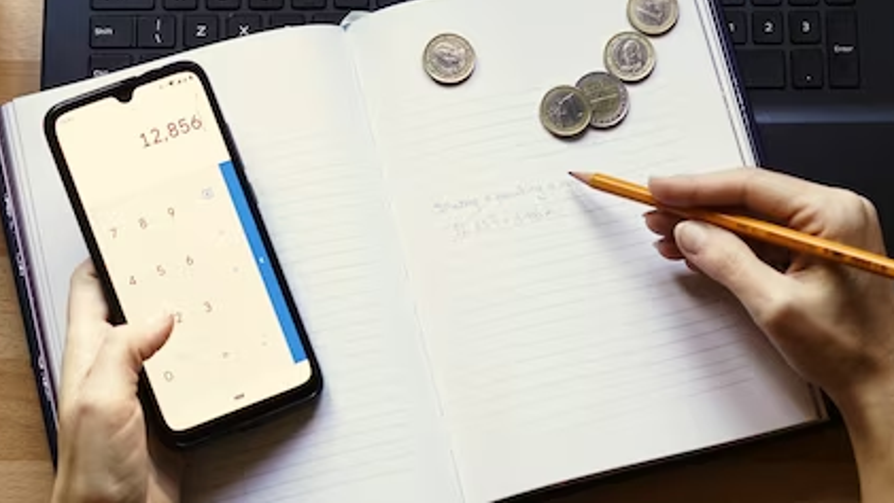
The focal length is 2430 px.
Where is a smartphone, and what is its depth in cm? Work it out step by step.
Position in the image: (185, 253)
Edges: (117, 83), (253, 423)
Size in pixels = √((253 − 117)² + (423 − 83)²) = 366 px
Physical size ≈ 15.4 cm
Depth = focal length × physical size / size in pixels = 2430 × 15.4 / 366 = 102.2 cm
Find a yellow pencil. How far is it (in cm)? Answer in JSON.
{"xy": [771, 232], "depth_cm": 101.0}
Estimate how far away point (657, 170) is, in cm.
105.2
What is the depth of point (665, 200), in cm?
102.4
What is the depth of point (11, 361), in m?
1.05
